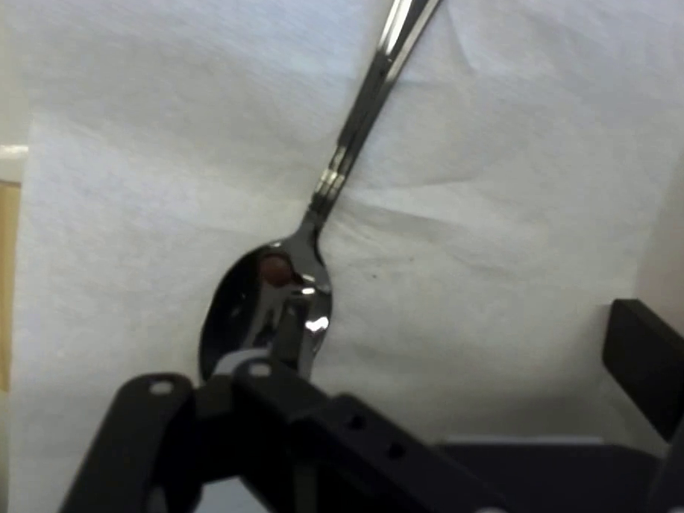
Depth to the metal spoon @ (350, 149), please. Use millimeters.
About 154 millimeters.
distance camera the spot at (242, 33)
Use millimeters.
About 148 millimeters.
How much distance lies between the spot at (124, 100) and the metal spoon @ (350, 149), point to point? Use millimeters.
About 65 millimeters.
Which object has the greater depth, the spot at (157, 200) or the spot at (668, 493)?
The spot at (157, 200).
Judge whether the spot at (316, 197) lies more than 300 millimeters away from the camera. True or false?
False.
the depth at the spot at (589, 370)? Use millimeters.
About 169 millimeters.
